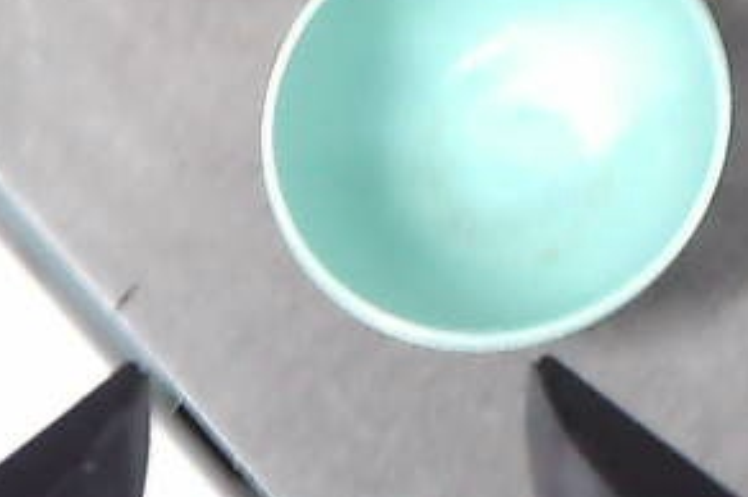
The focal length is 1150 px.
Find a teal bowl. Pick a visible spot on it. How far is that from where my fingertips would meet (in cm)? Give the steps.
Where the fingertips would meet: at (342, 399), depth ≈ 12.3 cm
Teal bowl: at (498, 114), depth ≈ 35.0 cm
Forward = object depth - fingertip depth = 35.0 - 12.3 = 22.7 cm
Right of the fingertips ≈ 4.9 cm
Down from the fingertips ≈ -3.2 cm
Distance = √(forward² + right² + down²) = √(22.7² + 4.9² + (-3.2)²) = 23.4 cm
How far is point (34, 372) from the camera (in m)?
0.372
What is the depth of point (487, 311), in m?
0.308
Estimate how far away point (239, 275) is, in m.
0.363
